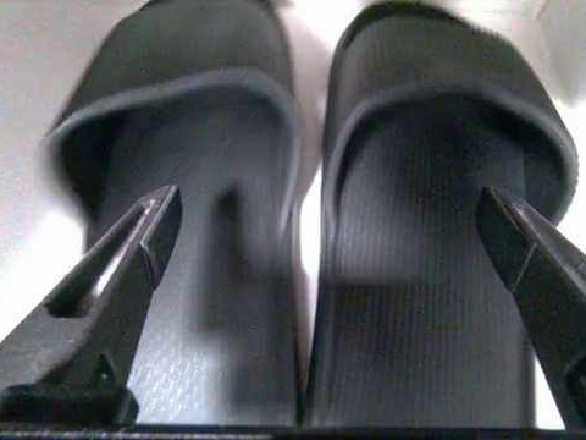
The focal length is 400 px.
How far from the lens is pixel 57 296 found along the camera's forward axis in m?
0.082

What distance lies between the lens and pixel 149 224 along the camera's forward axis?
107 mm

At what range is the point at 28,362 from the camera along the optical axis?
0.224 ft

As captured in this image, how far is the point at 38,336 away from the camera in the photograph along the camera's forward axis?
0.074m

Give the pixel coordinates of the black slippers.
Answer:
[429, 182]

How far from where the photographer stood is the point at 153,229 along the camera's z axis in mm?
107

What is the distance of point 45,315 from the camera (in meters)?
0.078
